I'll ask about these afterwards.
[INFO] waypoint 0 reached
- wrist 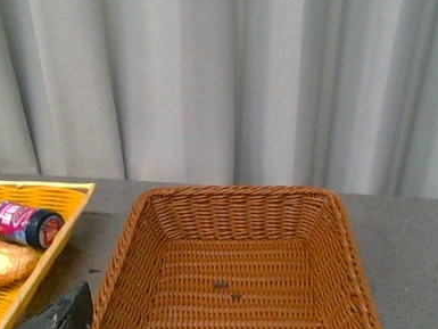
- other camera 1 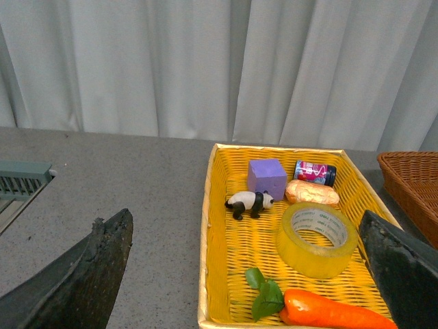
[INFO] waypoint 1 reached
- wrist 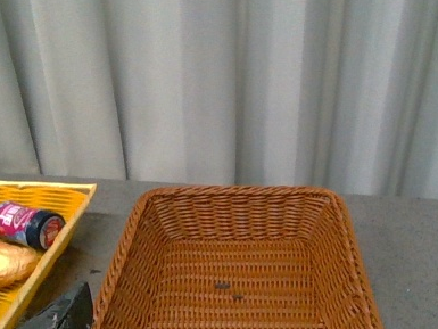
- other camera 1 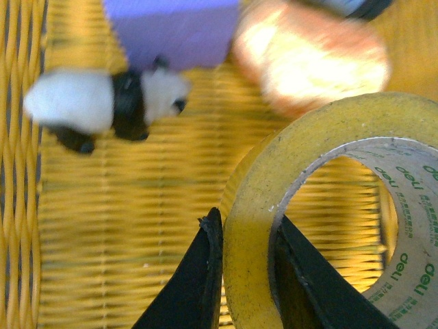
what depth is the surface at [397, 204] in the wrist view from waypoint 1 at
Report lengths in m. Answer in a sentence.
It's about 0.670 meters away.

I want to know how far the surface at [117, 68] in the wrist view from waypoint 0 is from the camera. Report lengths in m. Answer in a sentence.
I'd say 0.661 meters.

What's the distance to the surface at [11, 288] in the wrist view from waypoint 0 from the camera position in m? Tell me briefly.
Depth: 0.493 meters.

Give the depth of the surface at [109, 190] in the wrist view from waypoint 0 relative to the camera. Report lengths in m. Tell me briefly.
Around 0.711 meters.

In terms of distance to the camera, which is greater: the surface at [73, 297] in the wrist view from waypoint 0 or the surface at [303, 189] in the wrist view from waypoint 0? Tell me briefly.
the surface at [303, 189] in the wrist view from waypoint 0

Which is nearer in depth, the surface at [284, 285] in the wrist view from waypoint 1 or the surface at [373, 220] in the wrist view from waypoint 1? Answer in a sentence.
That would be the surface at [284, 285] in the wrist view from waypoint 1.

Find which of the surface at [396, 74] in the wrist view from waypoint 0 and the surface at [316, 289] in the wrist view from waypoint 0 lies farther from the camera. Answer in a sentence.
I think the surface at [396, 74] in the wrist view from waypoint 0.

